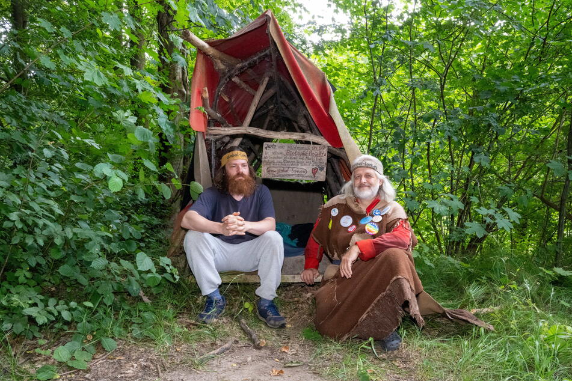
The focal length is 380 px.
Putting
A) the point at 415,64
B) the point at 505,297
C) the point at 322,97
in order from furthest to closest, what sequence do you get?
the point at 415,64
the point at 322,97
the point at 505,297

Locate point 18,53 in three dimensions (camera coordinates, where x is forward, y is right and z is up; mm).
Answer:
(3230, -2246, 1156)

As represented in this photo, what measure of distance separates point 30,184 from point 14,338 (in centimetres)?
100

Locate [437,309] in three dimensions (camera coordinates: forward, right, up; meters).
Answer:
(2.67, 1.05, -0.82)

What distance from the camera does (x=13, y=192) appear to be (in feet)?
8.19

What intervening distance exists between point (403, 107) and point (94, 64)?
477cm

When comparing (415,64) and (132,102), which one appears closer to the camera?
(132,102)

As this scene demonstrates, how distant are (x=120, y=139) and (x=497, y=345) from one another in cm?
298

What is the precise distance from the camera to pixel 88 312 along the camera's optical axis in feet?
8.73

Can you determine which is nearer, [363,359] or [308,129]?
[363,359]

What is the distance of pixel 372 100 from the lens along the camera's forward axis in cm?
600

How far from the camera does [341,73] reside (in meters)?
6.80

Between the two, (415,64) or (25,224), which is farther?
(415,64)

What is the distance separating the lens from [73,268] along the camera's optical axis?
8.69ft

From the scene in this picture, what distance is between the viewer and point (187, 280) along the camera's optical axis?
3.49 metres

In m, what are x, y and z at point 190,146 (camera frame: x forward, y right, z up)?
(5.34, -1.33, 0.61)

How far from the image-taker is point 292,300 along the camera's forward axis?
3.70 m

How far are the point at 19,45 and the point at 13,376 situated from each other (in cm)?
264

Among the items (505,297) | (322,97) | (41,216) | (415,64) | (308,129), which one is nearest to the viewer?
(41,216)

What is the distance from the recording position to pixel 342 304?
9.05 feet

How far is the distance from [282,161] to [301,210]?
1749mm

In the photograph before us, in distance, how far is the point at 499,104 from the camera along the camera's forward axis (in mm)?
4602

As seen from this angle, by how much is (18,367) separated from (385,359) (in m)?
2.19
